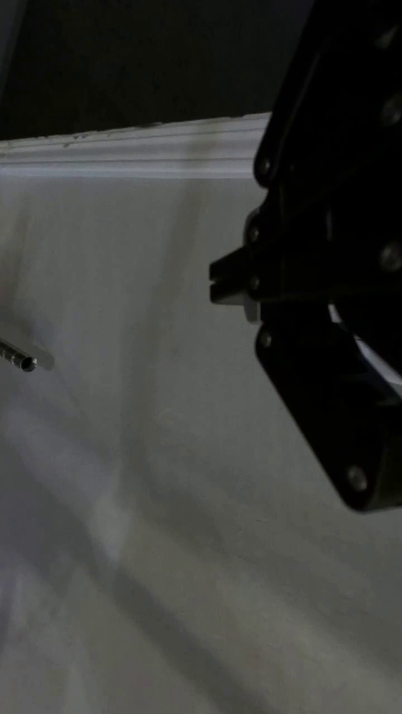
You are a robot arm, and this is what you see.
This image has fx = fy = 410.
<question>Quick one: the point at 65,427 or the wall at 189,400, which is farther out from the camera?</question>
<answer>The point at 65,427</answer>
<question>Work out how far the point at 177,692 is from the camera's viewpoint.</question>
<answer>About 38.2 centimeters</answer>
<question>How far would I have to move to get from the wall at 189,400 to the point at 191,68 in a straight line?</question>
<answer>About 158.3 centimeters</answer>
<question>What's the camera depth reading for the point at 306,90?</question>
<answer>About 10.2 centimeters</answer>
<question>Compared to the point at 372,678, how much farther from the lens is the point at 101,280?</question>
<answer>About 19.5 centimeters</answer>
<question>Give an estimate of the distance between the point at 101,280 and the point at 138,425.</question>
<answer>About 17.9 centimeters</answer>
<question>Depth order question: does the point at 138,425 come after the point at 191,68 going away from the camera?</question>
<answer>No</answer>
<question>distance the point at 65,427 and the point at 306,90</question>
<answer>About 47.2 centimeters</answer>
